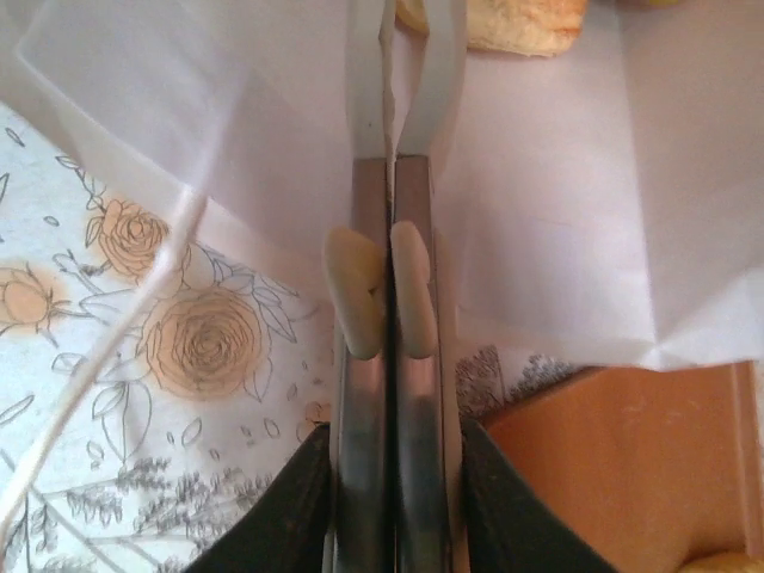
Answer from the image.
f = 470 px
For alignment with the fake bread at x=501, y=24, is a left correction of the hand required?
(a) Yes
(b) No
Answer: (b) No
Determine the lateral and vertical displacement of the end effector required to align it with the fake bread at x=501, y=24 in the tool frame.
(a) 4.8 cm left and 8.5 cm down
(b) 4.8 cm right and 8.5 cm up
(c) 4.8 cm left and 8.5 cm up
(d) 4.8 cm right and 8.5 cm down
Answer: (b) 4.8 cm right and 8.5 cm up
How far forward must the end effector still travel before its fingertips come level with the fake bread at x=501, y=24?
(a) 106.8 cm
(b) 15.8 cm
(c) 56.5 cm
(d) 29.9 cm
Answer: (b) 15.8 cm
